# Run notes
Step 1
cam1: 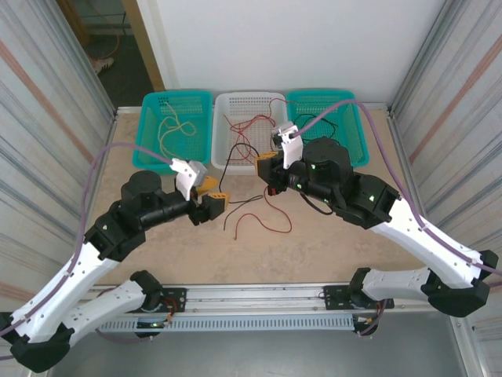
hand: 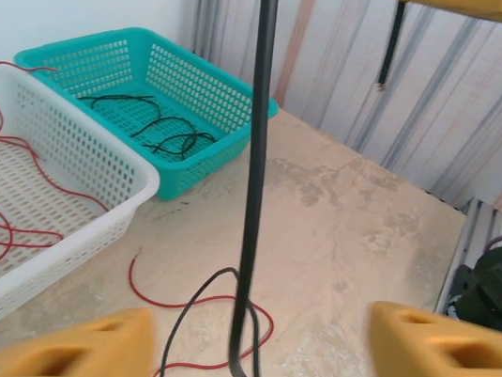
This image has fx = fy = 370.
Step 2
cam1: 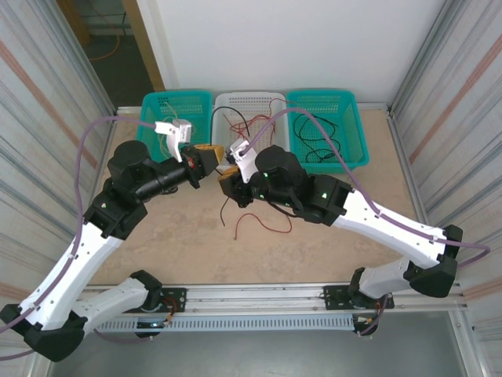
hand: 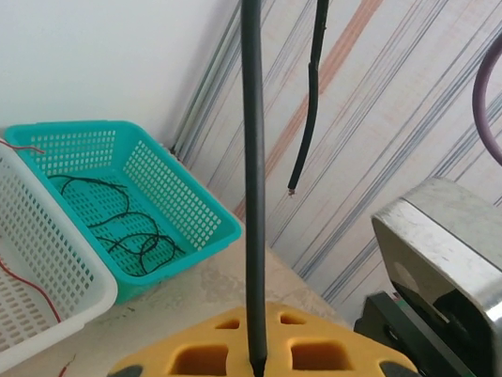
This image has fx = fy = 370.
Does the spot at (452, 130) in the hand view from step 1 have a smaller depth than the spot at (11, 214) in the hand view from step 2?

no

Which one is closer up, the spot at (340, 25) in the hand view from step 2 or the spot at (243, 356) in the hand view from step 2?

the spot at (243, 356) in the hand view from step 2

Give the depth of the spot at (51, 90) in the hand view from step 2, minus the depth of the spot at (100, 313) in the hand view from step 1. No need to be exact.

28 centimetres

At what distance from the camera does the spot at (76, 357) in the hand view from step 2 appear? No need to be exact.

46 centimetres

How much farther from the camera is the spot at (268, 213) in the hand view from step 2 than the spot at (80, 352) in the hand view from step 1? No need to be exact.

84 centimetres

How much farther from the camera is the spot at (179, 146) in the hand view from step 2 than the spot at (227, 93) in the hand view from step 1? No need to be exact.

35 centimetres

